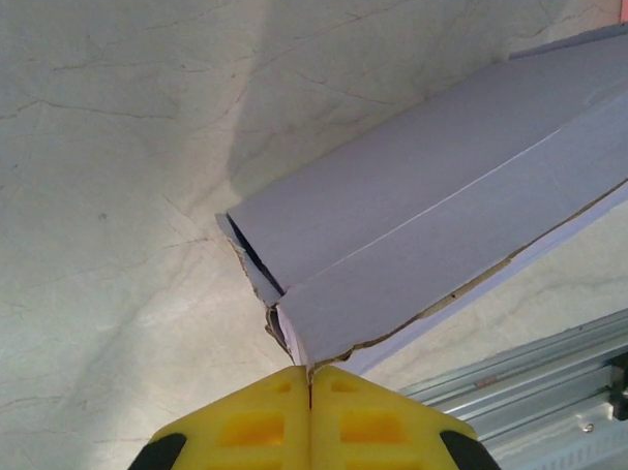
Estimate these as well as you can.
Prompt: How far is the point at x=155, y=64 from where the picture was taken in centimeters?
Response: 19.7 cm

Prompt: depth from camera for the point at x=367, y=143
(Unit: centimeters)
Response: 21.6 cm

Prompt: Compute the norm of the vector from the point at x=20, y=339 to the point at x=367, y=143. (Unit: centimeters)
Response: 21.2 cm

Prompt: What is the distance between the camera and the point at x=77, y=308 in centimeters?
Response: 21.5 cm

